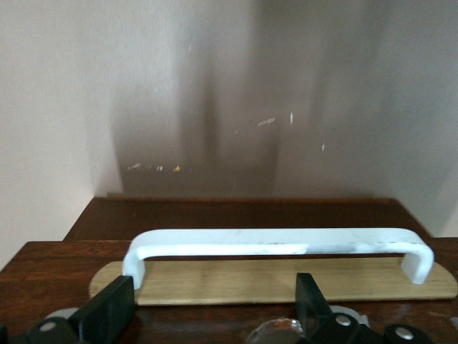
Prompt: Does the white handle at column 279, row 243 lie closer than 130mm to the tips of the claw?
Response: Yes

